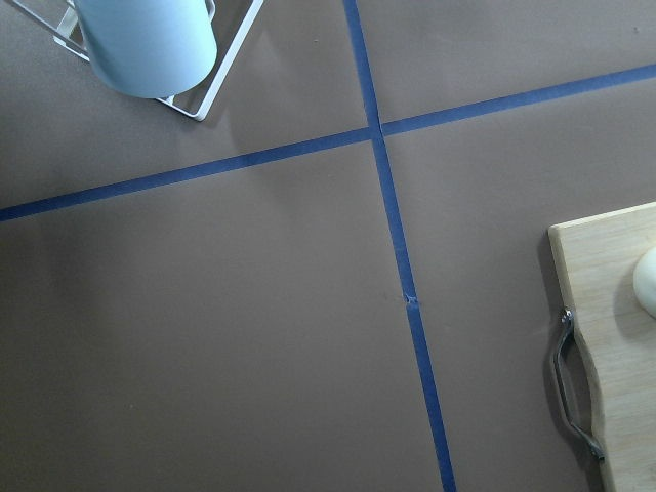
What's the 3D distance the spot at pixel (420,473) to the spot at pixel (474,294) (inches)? ~5.7 inches
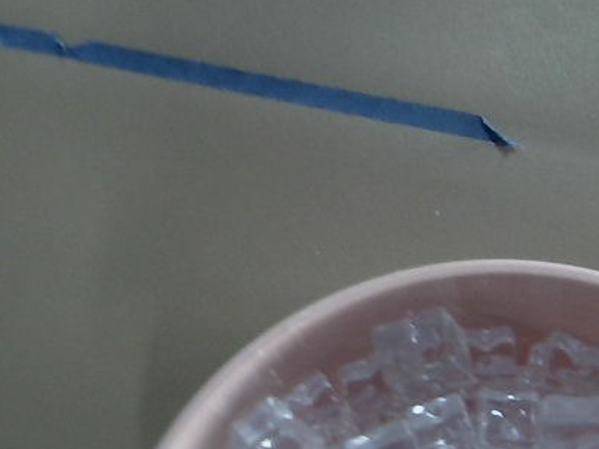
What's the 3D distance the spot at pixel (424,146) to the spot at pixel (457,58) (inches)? ~1.6 inches
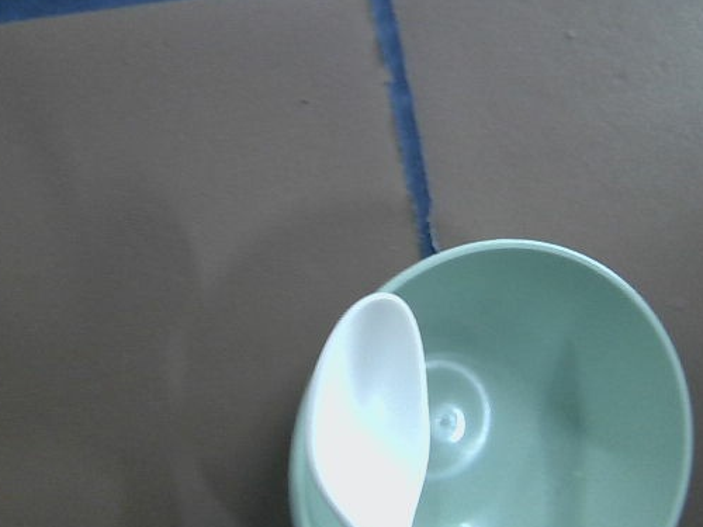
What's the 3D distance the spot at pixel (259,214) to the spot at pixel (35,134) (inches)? ~3.2 inches
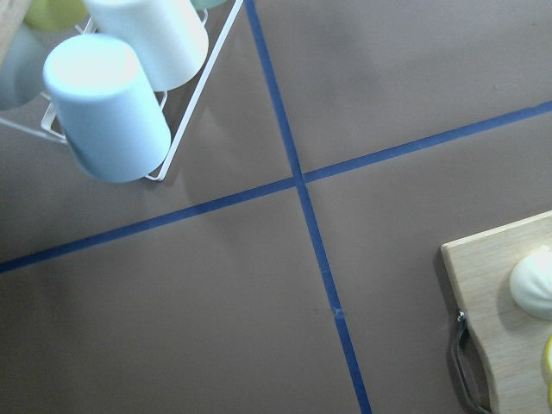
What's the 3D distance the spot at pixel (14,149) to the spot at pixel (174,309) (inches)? ~9.1 inches
